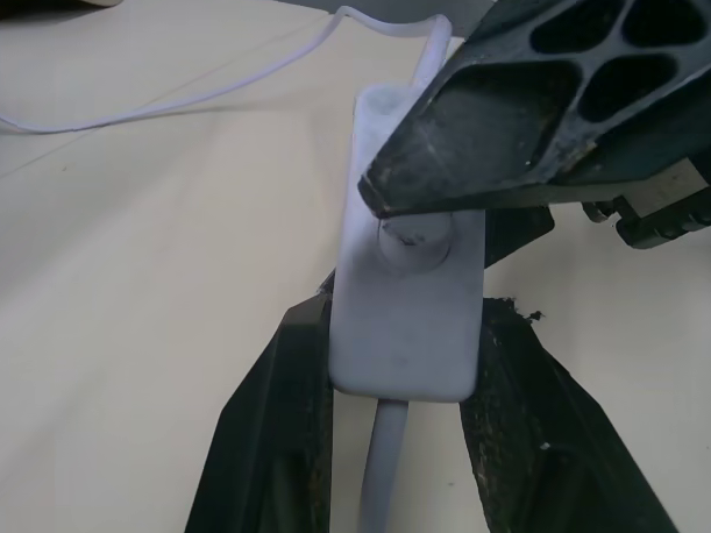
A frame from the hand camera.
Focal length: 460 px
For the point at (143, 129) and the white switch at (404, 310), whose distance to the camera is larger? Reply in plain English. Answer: Of the point at (143, 129) and the white switch at (404, 310), the more distant from the viewpoint is the point at (143, 129).
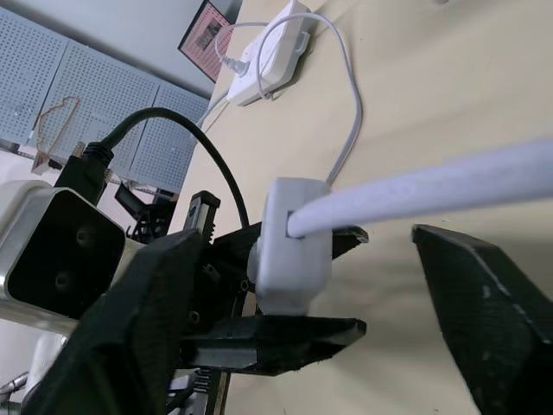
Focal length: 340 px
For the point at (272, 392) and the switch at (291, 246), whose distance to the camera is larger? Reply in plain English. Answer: Of the point at (272, 392) and the switch at (291, 246), the more distant from the viewpoint is the point at (272, 392).
